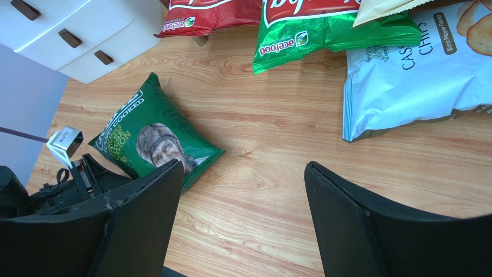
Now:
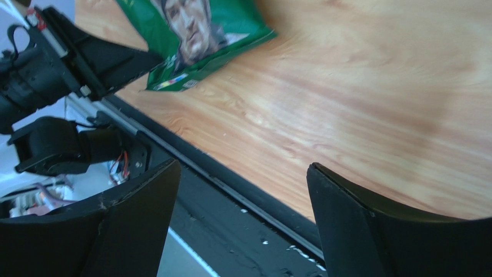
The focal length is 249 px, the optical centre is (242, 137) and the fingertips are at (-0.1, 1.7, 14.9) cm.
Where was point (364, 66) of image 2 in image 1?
[265, 189]
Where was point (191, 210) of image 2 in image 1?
out of view
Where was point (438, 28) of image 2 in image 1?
[293, 170]
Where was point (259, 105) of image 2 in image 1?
[204, 219]
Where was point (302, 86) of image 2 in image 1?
[232, 203]
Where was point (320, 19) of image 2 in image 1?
[239, 164]
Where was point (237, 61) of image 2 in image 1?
[190, 190]
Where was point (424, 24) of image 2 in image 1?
[287, 167]
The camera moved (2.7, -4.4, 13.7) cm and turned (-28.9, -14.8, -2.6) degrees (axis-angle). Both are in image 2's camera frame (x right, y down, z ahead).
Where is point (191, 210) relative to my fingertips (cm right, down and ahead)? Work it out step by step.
Match in image 1: out of view, so can't triangulate
Estimated depth ≈ 37.0 cm
Right of the camera = (x − centre x) × depth ÷ focal length = (191 − 242) × 37.0 ÷ 249 = -7.6 cm
Down from the camera = (y − centre y) × depth ÷ focal length = (210 − 137) × 37.0 ÷ 249 = 10.8 cm
From the fingertips = (right, down, depth) − fingertips = (-7.6, 10.8, 37.0) − (-0.1, 1.7, 14.9) = (-7.5, 9.1, 22.1) cm
If I closed now, would that point be between the fingertips? no
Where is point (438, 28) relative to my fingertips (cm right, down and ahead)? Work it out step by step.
Match in image 1: (293, 170)
Lens distortion: small
Without the rotation = (293, 170) rotated by (28.9, 14.8, 2.6) degrees = (374, 40)
Parallax in x = 374 − 438 = -64 px
Pixels from centre = 374 − 242 = 132 px
Depth = (focal length × move right − pixels from centre × move ahead) ÷ parallax = (249 × 2.7 − 132 × 13.7) ÷ (-64) = (672.3 − 1808.4) ÷ (-64) = -1136.1 ÷ (-64) = 17.8 cm
Right of the camera ≈ 14.2 cm
Down from the camera ≈ -7.9 cm
From the fingertips = (right, down, depth) − fingertips = (14.2, -7.9, 17.8) − (-0.1, 1.7, 14.9) = (14.3, -9.6, 2.9) cm
If I closed now, would that point be between the fingertips? no
